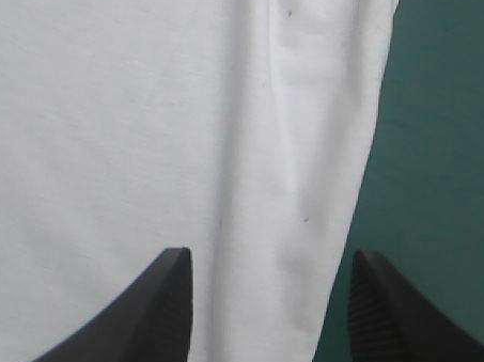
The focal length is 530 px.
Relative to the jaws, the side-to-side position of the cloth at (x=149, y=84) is 6 centimetres to the left.
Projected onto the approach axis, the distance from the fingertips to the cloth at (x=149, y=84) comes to 17 centimetres.
